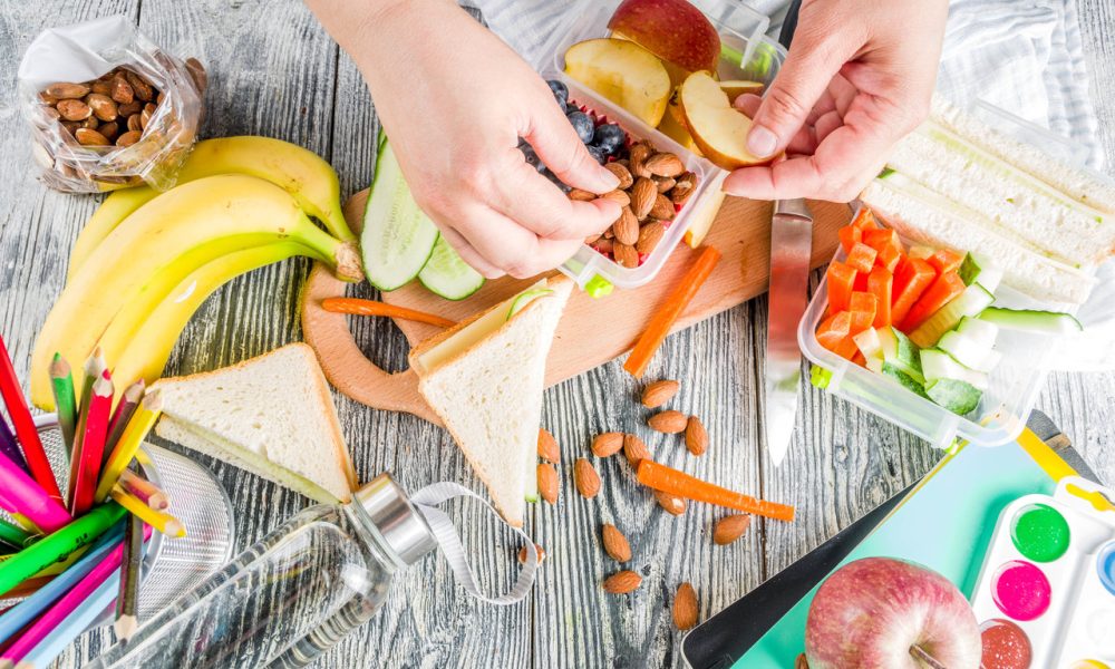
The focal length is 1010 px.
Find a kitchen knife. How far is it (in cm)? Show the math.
Position in the image: (786, 319)
Endpoints: (775, 464), (793, 201)
Size in the image = sqrt((793 - 775)**2 + (464 - 201)**2) = 264 px
Physical size ~ 15.3 cm
Depth = focal length * physical size / size in the image = 1010 * 15.3 / 264 = 58.5 cm
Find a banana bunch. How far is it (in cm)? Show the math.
Position in the image: (187, 253)
Endpoints: (31, 360), (328, 164)
Size in the image = sqrt((328 - 31)**2 + (360 - 164)**2) = 356 px
Physical size ~ 18.8 cm
Depth = focal length * physical size / size in the image = 1010 * 18.8 / 356 = 53.3 cm
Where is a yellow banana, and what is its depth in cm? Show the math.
Position in the image: (165, 254)
Endpoints: (36, 341), (290, 196)
Size in the image = sqrt((290 - 36)**2 + (341 - 196)**2) = 292 px
Physical size ~ 15.0 cm
Depth = focal length * physical size / size in the image = 1010 * 15.0 / 292 = 51.9 cm
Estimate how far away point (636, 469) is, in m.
0.582
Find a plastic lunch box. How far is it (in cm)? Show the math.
Position in the image: (1011, 343)
Endpoints: (911, 430), (1065, 139)
Size in the image = sqrt((1065 - 911)**2 + (430 - 139)**2) = 329 px
Physical size ~ 18.3 cm
Depth = focal length * physical size / size in the image = 1010 * 18.3 / 329 = 56.2 cm
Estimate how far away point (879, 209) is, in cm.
57.1
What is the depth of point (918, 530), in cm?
56.8
